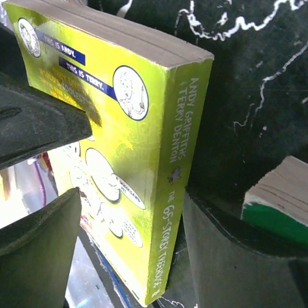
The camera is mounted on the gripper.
finger-to-cartoon-covered thin paperback at column 138, row 116 gap: 5cm
